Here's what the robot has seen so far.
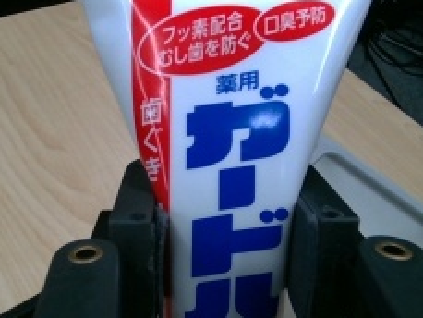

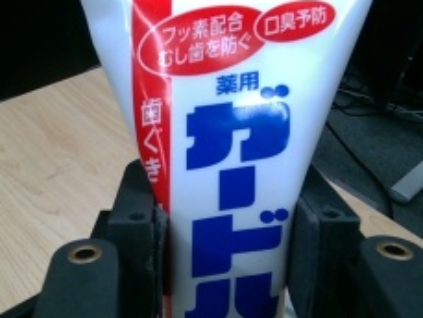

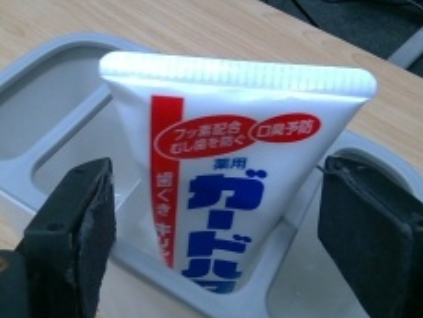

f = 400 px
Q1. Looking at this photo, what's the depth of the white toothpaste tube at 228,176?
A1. 10.3 centimetres or so.

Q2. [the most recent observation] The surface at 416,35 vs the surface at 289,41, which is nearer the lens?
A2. It's the surface at 289,41.

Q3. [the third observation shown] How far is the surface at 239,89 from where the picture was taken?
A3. I'd estimate 8.8 centimetres.

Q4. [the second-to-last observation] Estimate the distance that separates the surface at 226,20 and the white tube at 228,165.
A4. That's roughly 2.6 centimetres.

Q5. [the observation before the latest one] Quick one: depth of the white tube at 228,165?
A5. Roughly 7.7 centimetres from the viewpoint.

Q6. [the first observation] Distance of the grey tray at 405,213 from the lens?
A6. I'd estimate 23.2 centimetres.

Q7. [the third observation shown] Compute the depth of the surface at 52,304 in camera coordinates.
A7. Around 6.6 centimetres.

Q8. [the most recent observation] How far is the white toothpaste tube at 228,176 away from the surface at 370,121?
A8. They're about 22.6 centimetres apart.

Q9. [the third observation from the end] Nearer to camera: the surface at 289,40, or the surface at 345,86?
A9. It's the surface at 289,40.

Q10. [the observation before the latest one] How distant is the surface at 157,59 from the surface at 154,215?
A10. Straight line: 2.8 centimetres.

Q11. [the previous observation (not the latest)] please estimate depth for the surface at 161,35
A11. About 6.9 centimetres.

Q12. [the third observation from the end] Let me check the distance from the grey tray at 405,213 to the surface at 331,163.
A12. 4.8 centimetres

